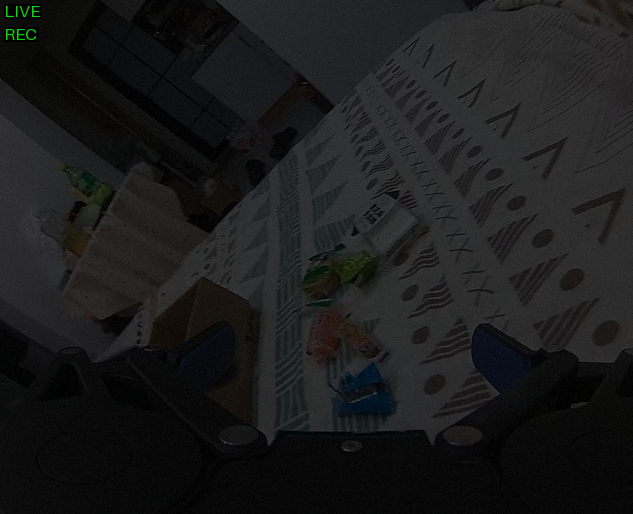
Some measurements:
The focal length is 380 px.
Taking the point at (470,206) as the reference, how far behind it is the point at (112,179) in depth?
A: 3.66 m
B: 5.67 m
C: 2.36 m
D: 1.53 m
D
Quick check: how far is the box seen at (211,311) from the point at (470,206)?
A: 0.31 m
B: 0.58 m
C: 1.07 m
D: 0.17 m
A
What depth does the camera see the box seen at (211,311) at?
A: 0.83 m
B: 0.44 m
B
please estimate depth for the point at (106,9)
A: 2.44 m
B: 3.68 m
A
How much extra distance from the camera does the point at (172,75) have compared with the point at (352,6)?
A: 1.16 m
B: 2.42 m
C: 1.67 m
C
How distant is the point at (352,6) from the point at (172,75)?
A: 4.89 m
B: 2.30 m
B
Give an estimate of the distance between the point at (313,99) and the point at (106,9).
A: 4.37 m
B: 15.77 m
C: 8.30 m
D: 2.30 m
D
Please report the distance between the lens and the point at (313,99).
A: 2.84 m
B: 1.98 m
B
